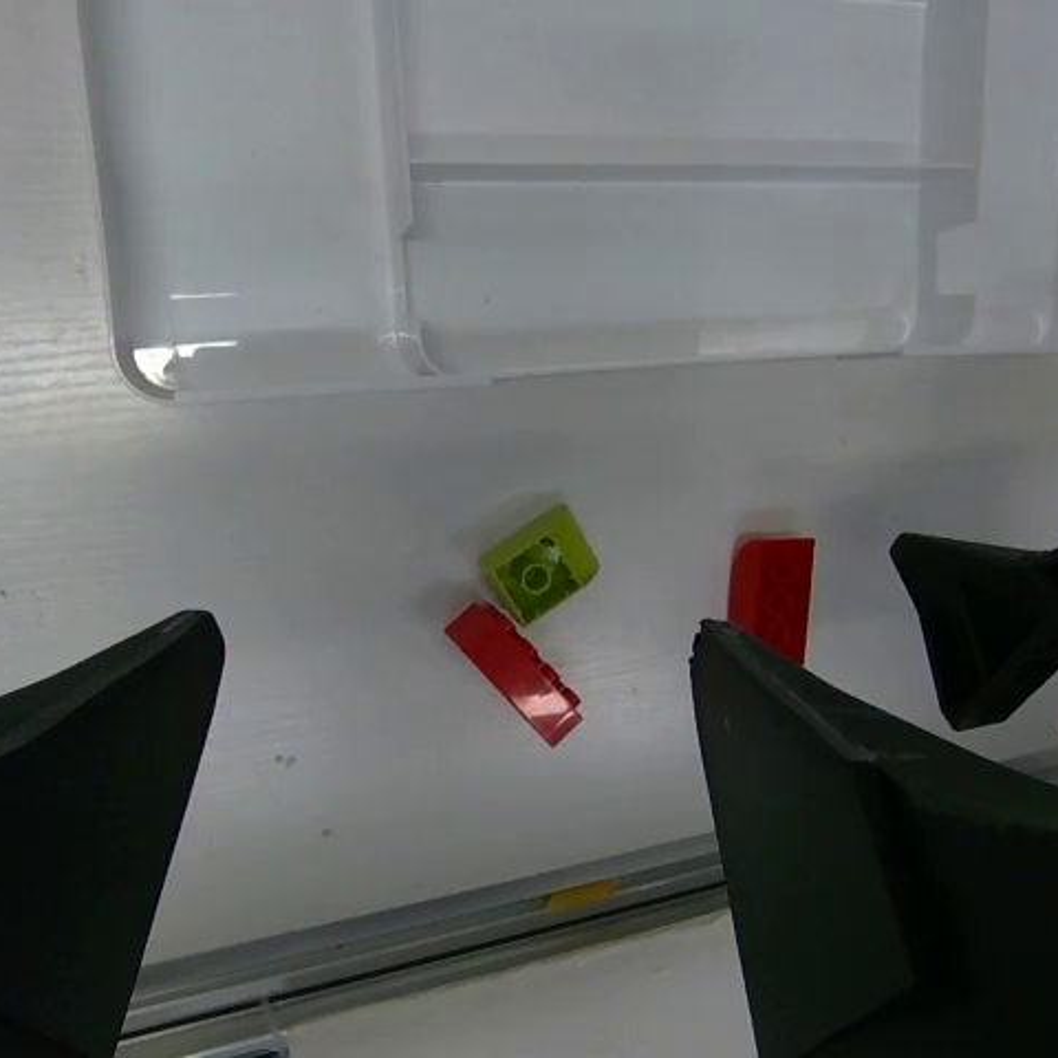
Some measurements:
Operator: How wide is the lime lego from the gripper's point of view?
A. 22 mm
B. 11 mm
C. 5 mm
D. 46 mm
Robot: D. 46 mm
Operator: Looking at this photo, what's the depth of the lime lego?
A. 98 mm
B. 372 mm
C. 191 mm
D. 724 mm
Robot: B. 372 mm
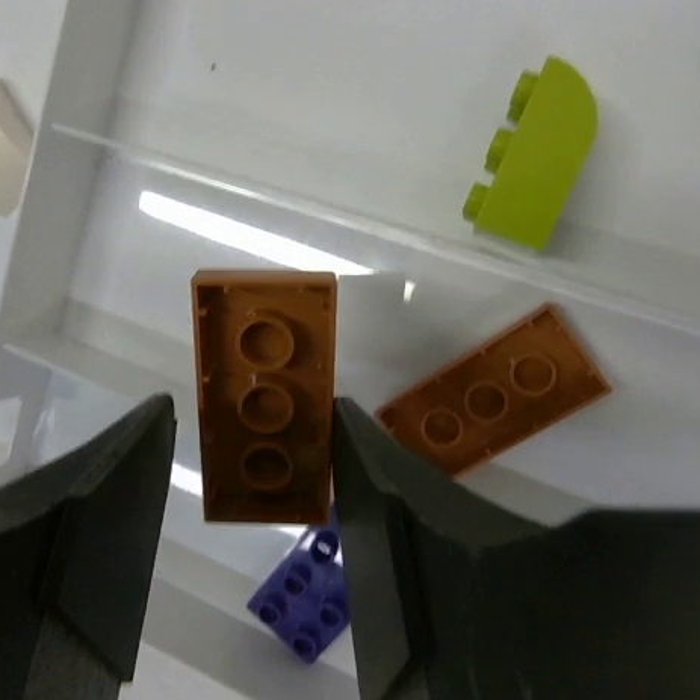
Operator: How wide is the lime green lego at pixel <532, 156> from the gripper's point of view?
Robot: 24 mm
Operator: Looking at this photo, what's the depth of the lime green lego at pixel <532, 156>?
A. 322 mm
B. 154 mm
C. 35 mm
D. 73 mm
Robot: B. 154 mm
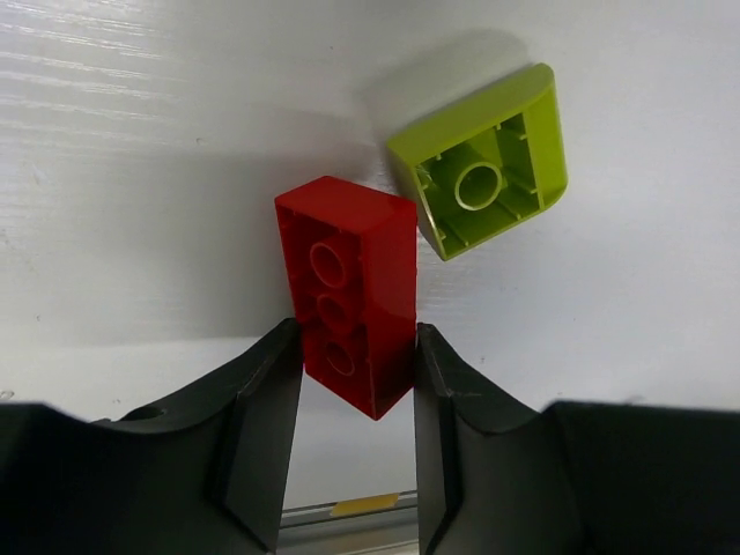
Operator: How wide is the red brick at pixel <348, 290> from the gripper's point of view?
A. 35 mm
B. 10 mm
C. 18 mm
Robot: A. 35 mm
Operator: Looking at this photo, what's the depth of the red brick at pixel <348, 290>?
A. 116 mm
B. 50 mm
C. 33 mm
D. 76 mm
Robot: A. 116 mm
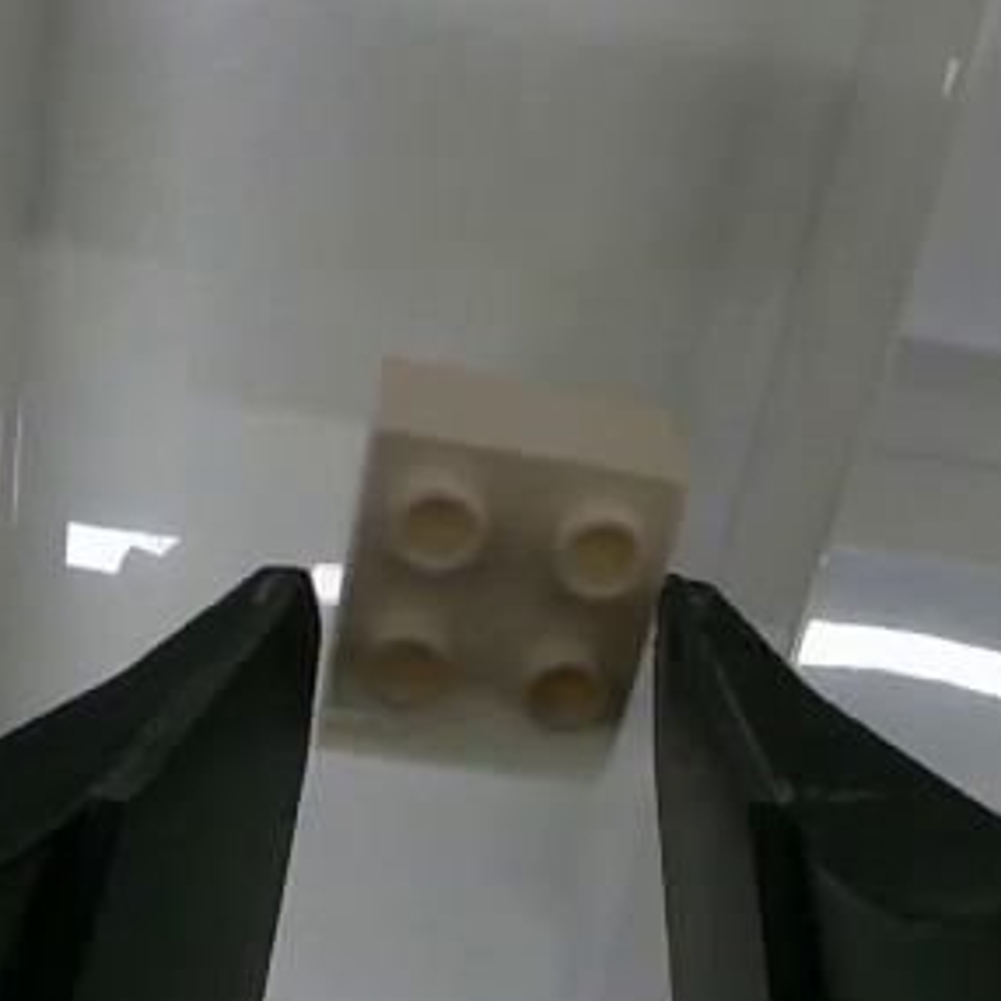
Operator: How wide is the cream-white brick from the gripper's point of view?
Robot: 31 mm
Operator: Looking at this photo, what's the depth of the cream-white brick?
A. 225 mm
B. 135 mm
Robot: B. 135 mm
